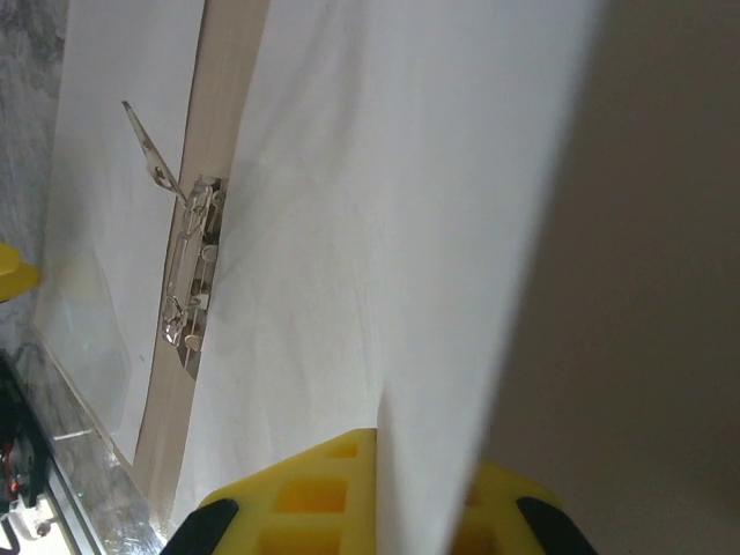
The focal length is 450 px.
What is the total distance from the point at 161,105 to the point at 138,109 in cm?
2.9

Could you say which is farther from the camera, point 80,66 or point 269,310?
point 80,66

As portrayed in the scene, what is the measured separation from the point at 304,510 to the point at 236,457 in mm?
154

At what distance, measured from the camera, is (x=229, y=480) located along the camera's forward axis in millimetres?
212

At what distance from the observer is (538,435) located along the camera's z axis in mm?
119

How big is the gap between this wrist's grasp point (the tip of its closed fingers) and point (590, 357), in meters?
0.058

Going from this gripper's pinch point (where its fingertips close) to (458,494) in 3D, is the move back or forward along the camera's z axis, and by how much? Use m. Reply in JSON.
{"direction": "back", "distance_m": 0.024}

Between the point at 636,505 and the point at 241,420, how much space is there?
15.8 centimetres

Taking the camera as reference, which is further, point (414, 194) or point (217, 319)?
point (217, 319)

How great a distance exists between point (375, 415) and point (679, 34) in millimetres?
133

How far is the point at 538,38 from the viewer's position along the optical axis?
117 millimetres

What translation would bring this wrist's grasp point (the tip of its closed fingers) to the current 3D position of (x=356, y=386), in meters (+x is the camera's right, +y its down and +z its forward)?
(-0.006, 0.003, 0.066)

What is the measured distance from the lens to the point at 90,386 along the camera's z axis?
328 millimetres

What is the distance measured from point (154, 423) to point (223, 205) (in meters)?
0.146

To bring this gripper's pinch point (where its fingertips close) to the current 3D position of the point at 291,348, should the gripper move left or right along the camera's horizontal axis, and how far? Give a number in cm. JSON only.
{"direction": "left", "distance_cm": 3.3}

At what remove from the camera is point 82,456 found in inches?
13.58

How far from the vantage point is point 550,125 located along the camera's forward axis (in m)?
0.116

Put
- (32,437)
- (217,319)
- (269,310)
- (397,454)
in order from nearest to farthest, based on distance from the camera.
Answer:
1. (397,454)
2. (269,310)
3. (217,319)
4. (32,437)

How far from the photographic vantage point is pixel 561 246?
11.5 cm

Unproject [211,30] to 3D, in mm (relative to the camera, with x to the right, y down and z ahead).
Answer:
(-77, -118, 213)

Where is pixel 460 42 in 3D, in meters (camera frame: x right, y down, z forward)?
(0.026, -0.069, 0.131)

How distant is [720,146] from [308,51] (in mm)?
137

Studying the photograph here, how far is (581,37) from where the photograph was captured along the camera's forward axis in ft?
0.364

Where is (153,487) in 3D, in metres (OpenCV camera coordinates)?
(-0.130, 0.125, 0.267)

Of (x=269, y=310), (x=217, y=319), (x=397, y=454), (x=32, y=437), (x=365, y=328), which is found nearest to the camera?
(x=397, y=454)

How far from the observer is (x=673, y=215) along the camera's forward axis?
0.099 metres

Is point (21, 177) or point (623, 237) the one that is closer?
point (623, 237)
